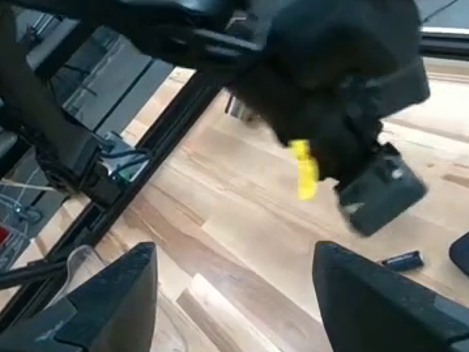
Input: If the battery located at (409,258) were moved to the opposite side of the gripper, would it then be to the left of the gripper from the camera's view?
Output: Yes
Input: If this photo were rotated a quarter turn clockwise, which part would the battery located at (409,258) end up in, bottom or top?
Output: Bottom
